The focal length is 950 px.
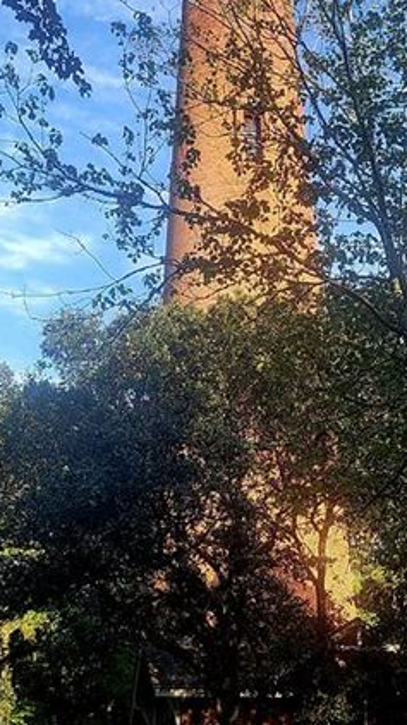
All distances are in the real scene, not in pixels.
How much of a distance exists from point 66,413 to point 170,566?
364 centimetres

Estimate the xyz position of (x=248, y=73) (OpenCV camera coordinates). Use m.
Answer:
(0.60, -3.84, 12.69)

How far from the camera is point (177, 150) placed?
48.3 ft

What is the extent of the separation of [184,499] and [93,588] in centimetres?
261

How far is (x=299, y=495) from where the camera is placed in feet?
58.3

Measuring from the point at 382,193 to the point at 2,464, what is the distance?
10.3m

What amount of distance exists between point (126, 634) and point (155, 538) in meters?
2.60

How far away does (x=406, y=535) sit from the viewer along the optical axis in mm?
18146

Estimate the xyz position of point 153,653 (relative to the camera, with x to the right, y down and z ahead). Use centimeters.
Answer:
(-120, 706, 2302)

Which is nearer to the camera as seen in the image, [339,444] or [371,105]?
[371,105]

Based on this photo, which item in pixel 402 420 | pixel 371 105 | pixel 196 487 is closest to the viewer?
pixel 371 105

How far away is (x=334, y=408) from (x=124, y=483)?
433 centimetres

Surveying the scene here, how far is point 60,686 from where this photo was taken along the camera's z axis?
28.0 meters

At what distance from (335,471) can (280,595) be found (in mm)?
3747

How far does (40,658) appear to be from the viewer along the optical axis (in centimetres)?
2411

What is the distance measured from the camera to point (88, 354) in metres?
19.8

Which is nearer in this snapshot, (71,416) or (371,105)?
(371,105)

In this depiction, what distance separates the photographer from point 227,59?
13160 millimetres

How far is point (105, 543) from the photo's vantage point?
59.0 feet

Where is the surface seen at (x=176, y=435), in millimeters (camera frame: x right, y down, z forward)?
(-513, 1386, 18027)

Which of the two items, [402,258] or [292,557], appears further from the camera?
[292,557]

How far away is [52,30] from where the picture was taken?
752 centimetres

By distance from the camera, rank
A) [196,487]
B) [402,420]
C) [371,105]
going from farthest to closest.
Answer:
[196,487], [402,420], [371,105]
